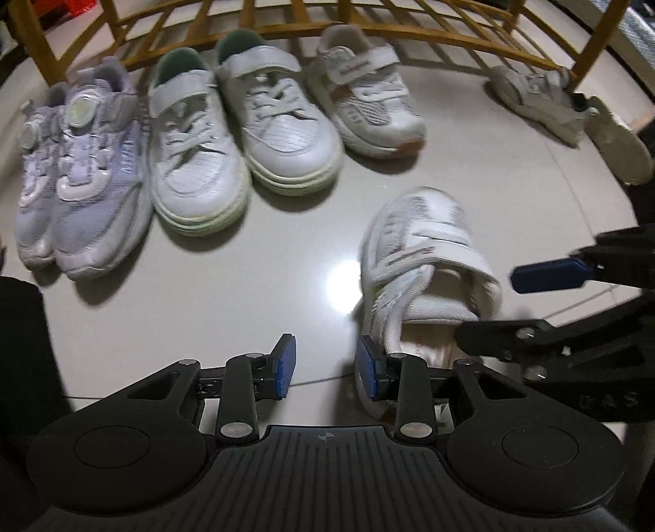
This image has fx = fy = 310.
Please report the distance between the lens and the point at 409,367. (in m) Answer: About 0.091 metres.
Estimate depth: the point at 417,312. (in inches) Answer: About 5.8 inches.
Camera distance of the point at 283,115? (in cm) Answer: About 20.8 centimetres.
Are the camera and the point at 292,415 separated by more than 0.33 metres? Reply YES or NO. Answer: NO.
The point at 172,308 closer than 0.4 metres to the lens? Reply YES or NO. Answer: YES.
